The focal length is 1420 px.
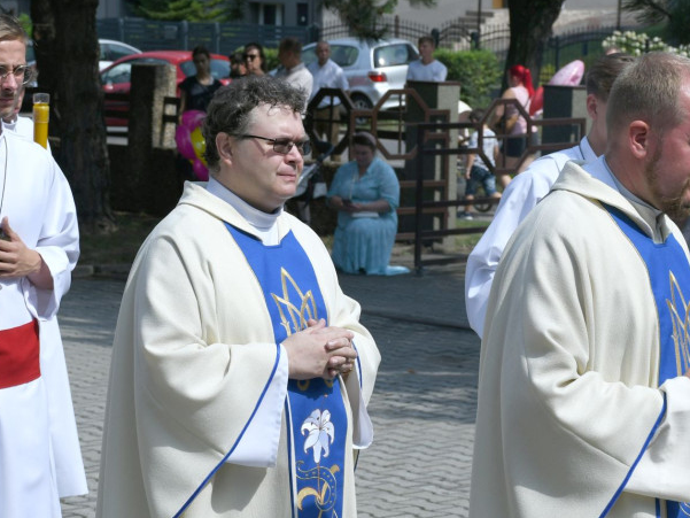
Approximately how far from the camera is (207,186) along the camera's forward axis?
12.8ft

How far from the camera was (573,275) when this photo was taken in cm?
302

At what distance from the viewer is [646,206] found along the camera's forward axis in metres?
3.18

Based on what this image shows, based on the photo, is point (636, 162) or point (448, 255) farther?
point (448, 255)

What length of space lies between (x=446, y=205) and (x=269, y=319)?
10.6 m

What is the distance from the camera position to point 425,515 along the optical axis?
643 cm

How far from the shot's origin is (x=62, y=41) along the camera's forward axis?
46.8 ft

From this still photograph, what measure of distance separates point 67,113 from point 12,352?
10.4 meters

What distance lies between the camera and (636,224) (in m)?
3.17

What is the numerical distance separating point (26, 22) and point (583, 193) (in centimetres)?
3831

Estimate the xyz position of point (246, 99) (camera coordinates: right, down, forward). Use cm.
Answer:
(-26, -41, 368)

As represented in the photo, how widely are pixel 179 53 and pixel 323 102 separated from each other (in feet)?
37.0

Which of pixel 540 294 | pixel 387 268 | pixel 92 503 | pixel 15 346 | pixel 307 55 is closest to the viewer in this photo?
pixel 540 294

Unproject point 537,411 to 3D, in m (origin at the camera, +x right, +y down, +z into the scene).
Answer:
(0.40, 0.32, 2.99)

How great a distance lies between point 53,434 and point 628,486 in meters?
2.25

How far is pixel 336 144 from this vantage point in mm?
15439

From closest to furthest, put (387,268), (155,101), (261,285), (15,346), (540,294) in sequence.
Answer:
(540,294), (261,285), (15,346), (387,268), (155,101)

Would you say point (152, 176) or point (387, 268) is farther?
point (152, 176)

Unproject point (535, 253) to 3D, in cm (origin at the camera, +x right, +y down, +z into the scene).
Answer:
(41, -1, 305)

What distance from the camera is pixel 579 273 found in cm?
302

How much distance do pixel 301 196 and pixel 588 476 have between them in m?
11.5

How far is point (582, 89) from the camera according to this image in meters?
15.1
